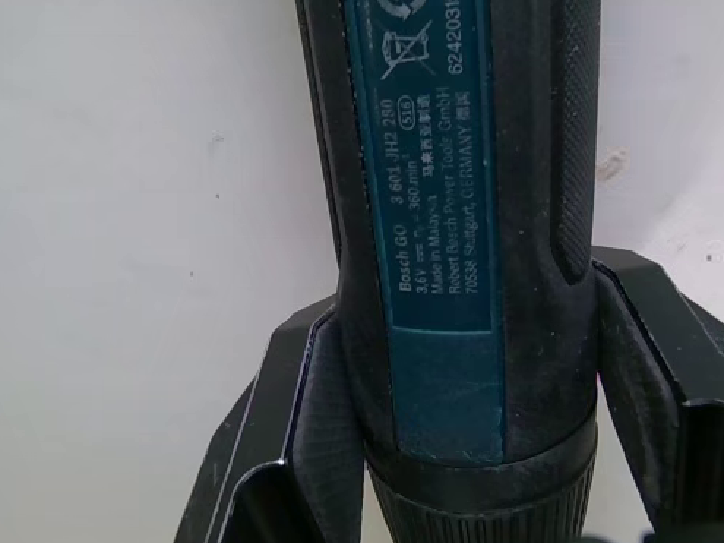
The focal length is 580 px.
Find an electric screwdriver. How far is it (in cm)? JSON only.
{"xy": [451, 22], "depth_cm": 5.8}
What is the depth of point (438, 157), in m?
0.063
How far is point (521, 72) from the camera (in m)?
0.061
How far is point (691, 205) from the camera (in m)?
0.102
